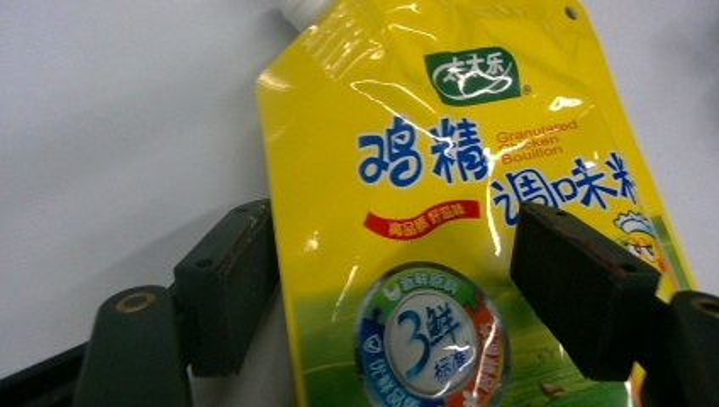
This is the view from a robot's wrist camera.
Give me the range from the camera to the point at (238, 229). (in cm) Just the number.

7.5

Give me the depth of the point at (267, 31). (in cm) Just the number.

12.1

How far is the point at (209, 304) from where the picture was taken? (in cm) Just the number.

6.4

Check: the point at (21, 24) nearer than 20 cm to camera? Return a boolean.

True

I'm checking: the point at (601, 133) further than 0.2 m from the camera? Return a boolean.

False

